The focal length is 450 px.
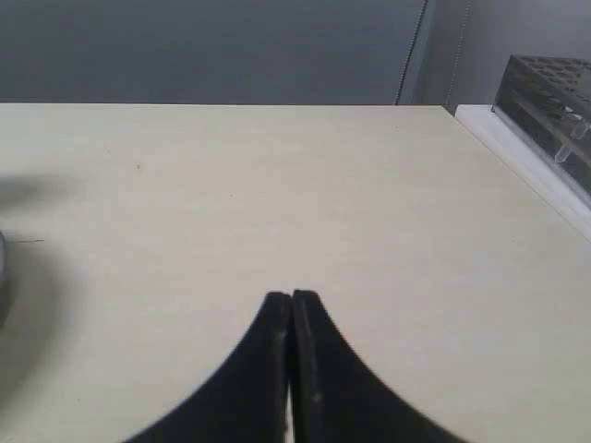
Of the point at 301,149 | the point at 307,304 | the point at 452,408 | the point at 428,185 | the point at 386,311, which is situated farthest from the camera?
the point at 301,149

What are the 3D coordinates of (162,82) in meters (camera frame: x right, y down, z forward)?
(-0.251, -0.228, 0.872)

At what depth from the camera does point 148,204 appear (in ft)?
1.459

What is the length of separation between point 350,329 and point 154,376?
0.140 meters

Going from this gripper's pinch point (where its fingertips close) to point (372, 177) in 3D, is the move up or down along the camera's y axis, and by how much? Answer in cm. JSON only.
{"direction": "up", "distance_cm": 5.9}

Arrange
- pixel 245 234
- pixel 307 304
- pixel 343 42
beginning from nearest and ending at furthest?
1. pixel 307 304
2. pixel 245 234
3. pixel 343 42

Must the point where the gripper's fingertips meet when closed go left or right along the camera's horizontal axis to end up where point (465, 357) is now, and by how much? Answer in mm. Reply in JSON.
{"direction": "right", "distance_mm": 123}

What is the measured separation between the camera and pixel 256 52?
0.870m

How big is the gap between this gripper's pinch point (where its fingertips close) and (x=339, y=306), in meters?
0.244

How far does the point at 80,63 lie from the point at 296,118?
1.482 ft

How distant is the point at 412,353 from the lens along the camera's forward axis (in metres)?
0.327

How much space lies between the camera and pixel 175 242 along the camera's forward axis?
40.3cm

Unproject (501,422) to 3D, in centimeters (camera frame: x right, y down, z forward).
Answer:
(13.1, 13.9, 28.9)

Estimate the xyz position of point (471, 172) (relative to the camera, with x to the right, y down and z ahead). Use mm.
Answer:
(210, -35, 542)

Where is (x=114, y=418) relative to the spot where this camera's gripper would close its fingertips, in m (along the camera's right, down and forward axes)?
(-0.106, 0.097, 0.154)

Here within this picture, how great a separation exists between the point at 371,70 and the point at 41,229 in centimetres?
72.2

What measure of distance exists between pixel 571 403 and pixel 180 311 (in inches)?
10.84

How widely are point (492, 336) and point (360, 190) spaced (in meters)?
0.202

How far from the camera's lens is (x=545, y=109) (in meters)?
0.573

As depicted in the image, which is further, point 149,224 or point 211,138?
point 211,138

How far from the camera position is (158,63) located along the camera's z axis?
33.44 inches

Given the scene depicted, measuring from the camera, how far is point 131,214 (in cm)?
42.9

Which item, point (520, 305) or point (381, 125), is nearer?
point (520, 305)

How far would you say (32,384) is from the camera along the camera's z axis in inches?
11.30

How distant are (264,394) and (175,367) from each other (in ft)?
0.846

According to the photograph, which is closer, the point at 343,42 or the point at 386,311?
the point at 386,311

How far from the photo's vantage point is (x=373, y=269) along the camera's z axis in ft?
1.291
